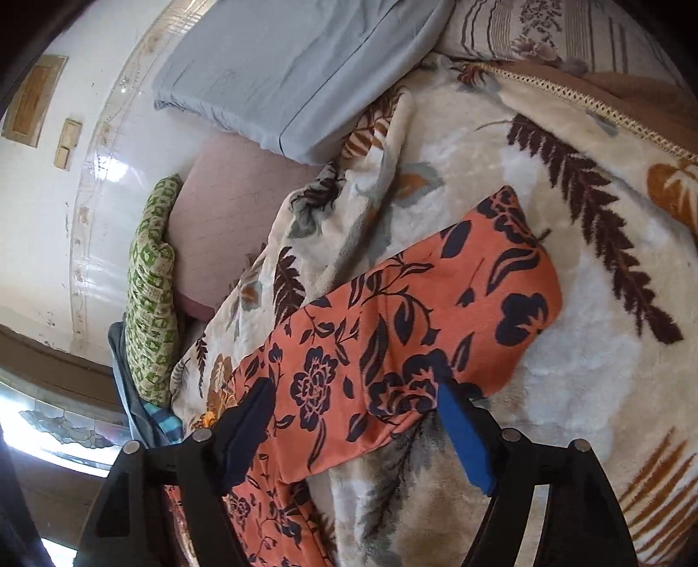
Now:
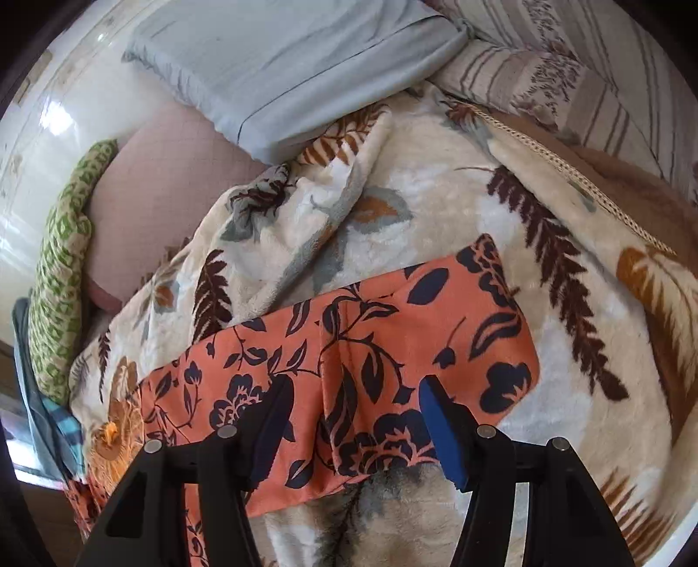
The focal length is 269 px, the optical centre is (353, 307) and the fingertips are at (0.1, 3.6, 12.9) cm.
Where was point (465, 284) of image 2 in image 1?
[483, 229]
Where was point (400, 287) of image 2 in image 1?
[436, 247]
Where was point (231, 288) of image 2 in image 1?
[302, 277]
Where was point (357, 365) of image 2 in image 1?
[391, 313]
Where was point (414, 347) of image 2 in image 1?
[442, 293]
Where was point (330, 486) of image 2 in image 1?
[380, 437]
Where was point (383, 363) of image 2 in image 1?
[415, 310]
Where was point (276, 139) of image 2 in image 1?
[312, 144]
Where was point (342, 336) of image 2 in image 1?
[381, 292]
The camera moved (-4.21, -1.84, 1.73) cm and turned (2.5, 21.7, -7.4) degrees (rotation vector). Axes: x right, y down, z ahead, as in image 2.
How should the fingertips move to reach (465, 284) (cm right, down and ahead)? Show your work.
Match in image 1: (483, 229)
Lens distortion: too large to triangulate
Depth by eye ~ 14.4 cm
Right of the camera ~ 6.4 cm
Down from the camera ~ -1.3 cm
From the fingertips = (right, down, depth) - fingertips = (6.4, -1.3, 14.4) - (0.1, 3.6, 12.9) = (6.3, -4.9, 1.5) cm
If I closed now, would that point be between the fingertips? no
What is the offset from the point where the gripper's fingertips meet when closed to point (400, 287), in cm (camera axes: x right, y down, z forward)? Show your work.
Match in image 1: (436, 247)
Lens distortion: small
With the camera's turn undone = (436, 247) rotated by (-2.5, -21.7, 7.4) degrees = (337, 266)
Shift in x = 337 - 400 = -63 px
Pixels from centre = 337 - 353 = -16 px
Depth = (focal length * move right - pixels from centre * move ahead) / shift = (269 * (-4.21) - (-16) * 1.73) / (-63) = (-1132.49 - (-27.68)) / (-63) = -1104.81 / (-63) = 17.5 cm
Right of the camera = (x - centre x) * depth / focal length = (400 - 353) * 17.5 / 269 = 3.1 cm
Down from the camera = (y - centre y) * depth / focal length = (287 - 307) * 17.5 / 269 = -1.3 cm
From the fingertips = (right, down, depth) - fingertips = (3.1, -1.3, 17.5) - (0.1, 3.6, 12.9) = (3.0, -4.9, 4.6) cm
If I closed now, would that point be between the fingertips? no
